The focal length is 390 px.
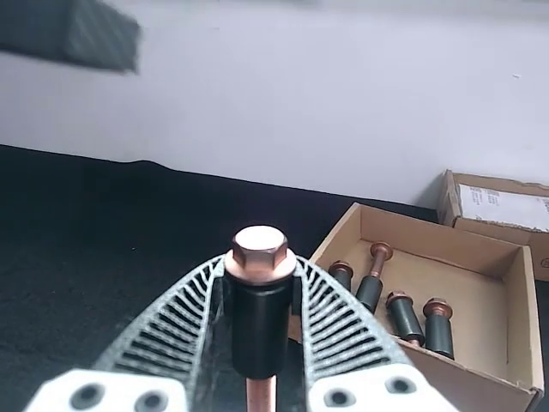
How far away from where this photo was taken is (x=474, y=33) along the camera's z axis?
367 millimetres

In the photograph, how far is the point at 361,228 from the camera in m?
0.40

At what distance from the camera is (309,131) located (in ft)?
1.57

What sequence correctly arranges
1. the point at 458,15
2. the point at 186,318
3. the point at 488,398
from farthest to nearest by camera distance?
the point at 458,15
the point at 488,398
the point at 186,318

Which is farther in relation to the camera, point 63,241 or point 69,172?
point 69,172

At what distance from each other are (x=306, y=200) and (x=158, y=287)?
8.70 inches

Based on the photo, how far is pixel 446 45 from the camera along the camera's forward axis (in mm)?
380

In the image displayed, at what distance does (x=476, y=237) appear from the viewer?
1.154 feet

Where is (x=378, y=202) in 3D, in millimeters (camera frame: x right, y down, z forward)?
(135, 3, 486)

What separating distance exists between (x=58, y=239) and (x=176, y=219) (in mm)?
128

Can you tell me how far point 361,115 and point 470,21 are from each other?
13.6 centimetres

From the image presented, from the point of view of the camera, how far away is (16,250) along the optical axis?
0.42 meters

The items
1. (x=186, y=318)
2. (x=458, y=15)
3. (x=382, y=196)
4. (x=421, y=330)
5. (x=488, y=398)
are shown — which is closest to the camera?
(x=186, y=318)

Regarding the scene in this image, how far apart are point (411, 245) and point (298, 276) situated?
29.5 cm

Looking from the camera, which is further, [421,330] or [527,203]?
[527,203]

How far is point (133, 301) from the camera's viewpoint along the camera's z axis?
1.126ft

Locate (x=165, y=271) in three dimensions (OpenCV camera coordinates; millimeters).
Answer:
(-102, 69, 382)

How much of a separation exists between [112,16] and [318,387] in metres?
0.52

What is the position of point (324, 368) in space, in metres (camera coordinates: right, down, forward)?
(0.012, 0.036, 0.084)

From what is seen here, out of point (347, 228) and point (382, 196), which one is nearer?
point (347, 228)

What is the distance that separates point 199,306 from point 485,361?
0.828 ft

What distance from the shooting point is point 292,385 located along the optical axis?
25.2 cm

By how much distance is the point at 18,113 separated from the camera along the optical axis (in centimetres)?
59.6
